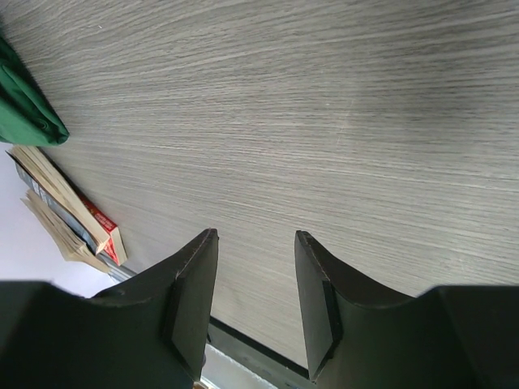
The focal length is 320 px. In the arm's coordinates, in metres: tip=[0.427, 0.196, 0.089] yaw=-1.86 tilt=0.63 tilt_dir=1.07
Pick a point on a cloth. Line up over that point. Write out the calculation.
Cloth: pixel (29, 121)
Where the gripper would land: (324, 159)
Offset right in the picture ≈ -0.365 m
Offset up in the picture ≈ -0.081 m (measured in the arm's xy plane; from this camera angle, the point appears above the landing spot)
Picture right, in the arm's axes = (cos(yaw), sin(yaw)) = (cos(-1.86), sin(-1.86)) = (-0.285, -0.958)
Picture up, in the arm's axes = (-sin(yaw), cos(yaw)) = (0.958, -0.285)
Move = offset right × picture right + offset up × picture up = -0.365 × (-0.285, -0.958) + (-0.081) × (0.958, -0.285) = (0.026, 0.373) m
Goal = tip + move = (0.427, 0.196) + (0.026, 0.373) = (0.453, 0.569) m
Length of the move = √(0.026² + 0.373²) = 0.374 m
Lined up before the move (within 0.02 m)? 0.374 ≥ 0.02, so no
